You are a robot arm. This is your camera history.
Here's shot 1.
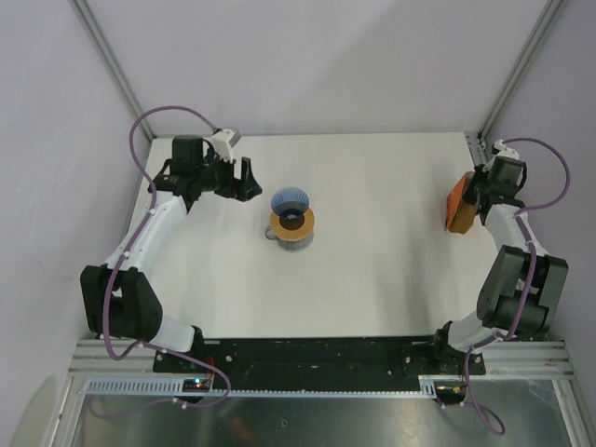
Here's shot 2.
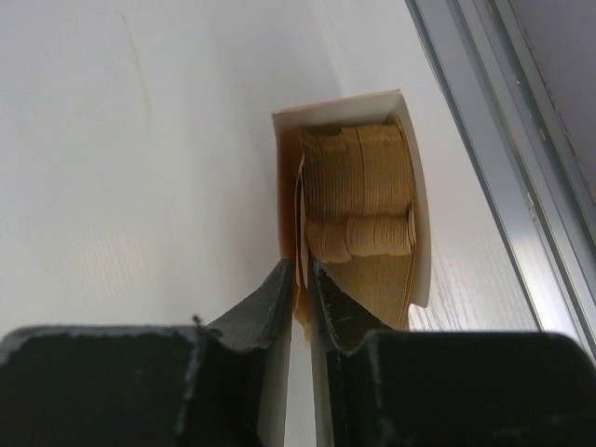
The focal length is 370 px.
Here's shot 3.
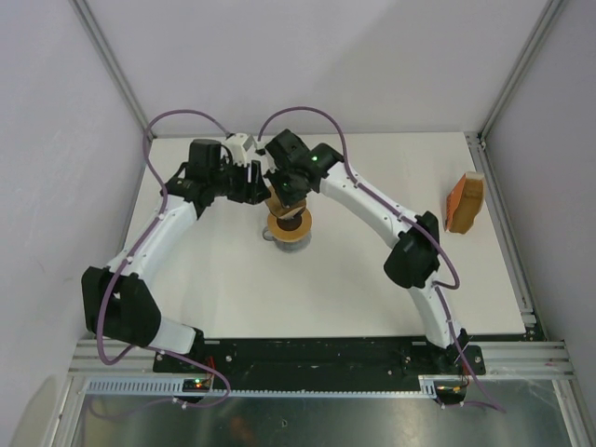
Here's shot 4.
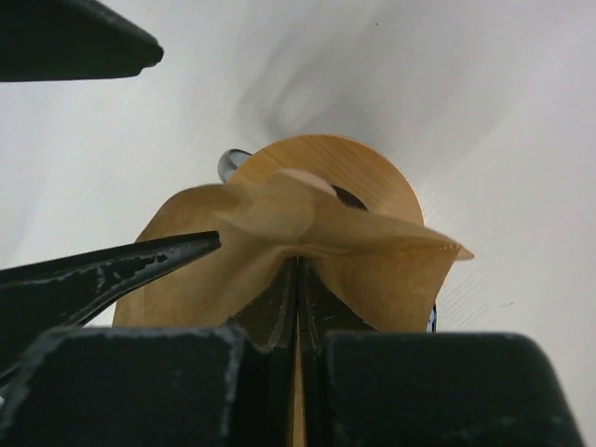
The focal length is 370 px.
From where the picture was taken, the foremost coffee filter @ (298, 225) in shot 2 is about 15.5 centimeters away.
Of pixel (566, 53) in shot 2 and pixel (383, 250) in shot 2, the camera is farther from pixel (566, 53) in shot 2.
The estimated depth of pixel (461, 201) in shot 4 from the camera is 29.7 centimeters.
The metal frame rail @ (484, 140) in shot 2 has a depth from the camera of 26.8 centimeters.
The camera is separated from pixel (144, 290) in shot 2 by 29.2 centimeters.
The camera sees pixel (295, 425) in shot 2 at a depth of 26.6 centimeters.
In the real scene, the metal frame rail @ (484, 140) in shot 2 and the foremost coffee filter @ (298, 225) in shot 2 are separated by 18.8 centimeters, point to point.
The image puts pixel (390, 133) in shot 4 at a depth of 28.7 centimeters.
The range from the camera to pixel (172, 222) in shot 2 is 29.0 centimeters.
